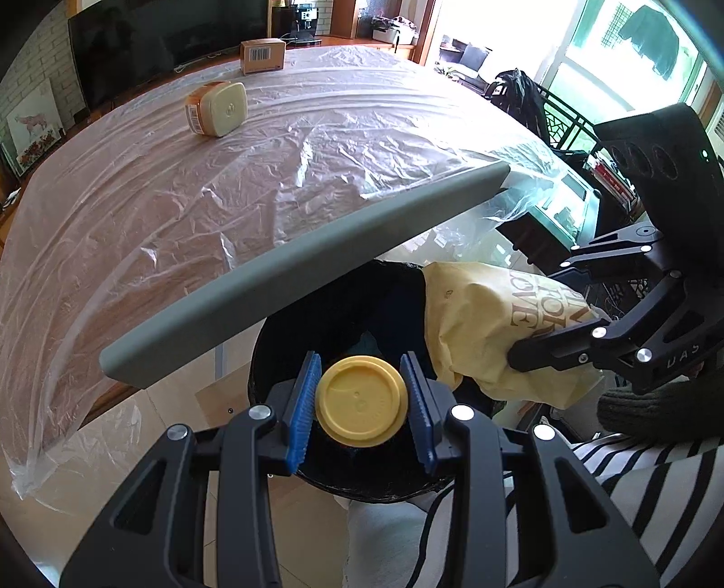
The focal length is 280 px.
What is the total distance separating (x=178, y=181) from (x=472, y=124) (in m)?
0.297

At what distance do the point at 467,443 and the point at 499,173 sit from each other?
0.674 feet

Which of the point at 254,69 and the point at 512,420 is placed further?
the point at 512,420

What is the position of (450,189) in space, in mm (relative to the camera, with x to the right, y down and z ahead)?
(58, -68, 162)

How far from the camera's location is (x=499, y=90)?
1272mm

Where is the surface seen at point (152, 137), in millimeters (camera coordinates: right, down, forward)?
(-203, -157, 182)

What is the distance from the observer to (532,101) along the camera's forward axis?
4.160 ft

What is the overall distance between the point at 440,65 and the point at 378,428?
326.4 cm

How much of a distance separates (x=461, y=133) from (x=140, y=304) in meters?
0.302

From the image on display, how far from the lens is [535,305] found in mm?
121

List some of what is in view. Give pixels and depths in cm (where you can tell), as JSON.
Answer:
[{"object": "black bag", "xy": [272, 362]}, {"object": "round lid", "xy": [361, 400], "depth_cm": 9.2}, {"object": "small cardboard box", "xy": [263, 55]}, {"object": "beige rounded plastic container", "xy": [217, 109], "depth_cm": 16.5}, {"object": "large worktop", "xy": [190, 217], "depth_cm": 14.1}]

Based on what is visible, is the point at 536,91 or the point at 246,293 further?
the point at 536,91

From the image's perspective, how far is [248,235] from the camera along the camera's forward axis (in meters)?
0.140

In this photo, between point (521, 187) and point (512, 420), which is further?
point (512, 420)

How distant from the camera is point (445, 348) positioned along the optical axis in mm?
140

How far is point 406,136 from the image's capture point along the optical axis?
20.9 centimetres

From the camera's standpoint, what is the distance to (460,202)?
0.606 feet

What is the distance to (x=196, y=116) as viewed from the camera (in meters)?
0.161
